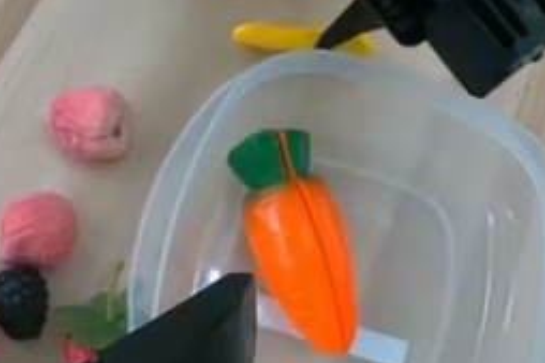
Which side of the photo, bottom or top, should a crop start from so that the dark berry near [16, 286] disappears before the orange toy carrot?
bottom
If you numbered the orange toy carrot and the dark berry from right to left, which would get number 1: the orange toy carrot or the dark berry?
the orange toy carrot
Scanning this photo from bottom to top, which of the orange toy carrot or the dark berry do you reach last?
the orange toy carrot
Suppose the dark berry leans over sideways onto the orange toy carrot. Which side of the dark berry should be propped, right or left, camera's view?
right
